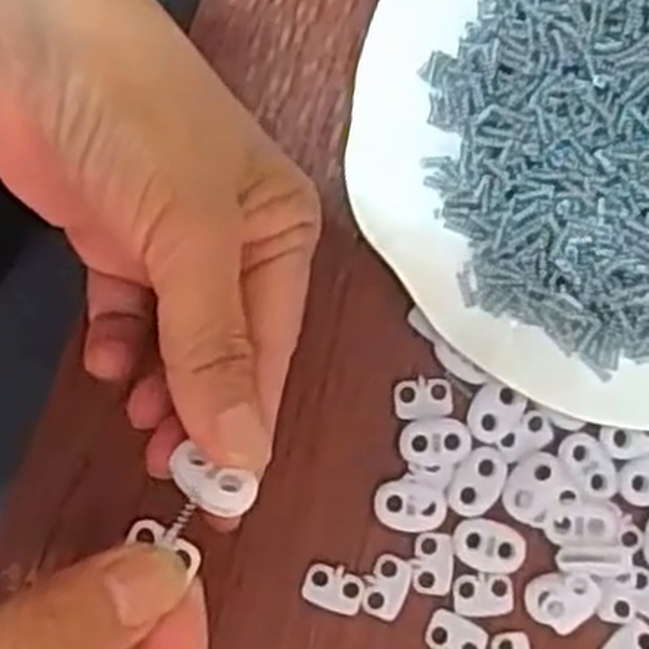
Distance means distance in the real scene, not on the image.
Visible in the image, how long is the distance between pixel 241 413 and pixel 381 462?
9.3 centimetres

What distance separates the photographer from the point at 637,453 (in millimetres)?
336

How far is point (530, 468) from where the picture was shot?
0.335m

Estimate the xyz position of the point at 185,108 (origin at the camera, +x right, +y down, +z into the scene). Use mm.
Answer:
(-33, -51, 242)

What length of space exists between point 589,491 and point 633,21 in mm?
152

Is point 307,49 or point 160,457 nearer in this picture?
point 160,457

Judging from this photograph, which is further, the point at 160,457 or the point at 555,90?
the point at 555,90

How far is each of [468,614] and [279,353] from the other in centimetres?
11.9

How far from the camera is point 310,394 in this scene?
0.342 meters

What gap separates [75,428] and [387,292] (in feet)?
0.361

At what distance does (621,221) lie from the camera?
320 millimetres

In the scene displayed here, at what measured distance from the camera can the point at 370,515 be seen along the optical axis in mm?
337

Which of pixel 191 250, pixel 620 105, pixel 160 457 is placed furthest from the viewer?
pixel 620 105

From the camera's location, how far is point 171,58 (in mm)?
245

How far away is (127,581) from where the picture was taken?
0.242 meters

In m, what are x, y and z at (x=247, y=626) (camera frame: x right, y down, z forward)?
(-0.024, 0.093, 0.335)

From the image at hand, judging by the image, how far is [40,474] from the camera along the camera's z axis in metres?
0.343

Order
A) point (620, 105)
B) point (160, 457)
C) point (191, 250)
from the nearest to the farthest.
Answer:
point (191, 250)
point (160, 457)
point (620, 105)

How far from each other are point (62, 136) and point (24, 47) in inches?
0.96

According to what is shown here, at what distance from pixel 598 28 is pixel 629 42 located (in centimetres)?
1.1

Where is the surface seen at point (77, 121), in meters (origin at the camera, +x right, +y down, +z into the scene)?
(-0.056, -0.046, 0.234)

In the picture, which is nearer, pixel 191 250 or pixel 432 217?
pixel 191 250

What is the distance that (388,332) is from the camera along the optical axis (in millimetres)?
342
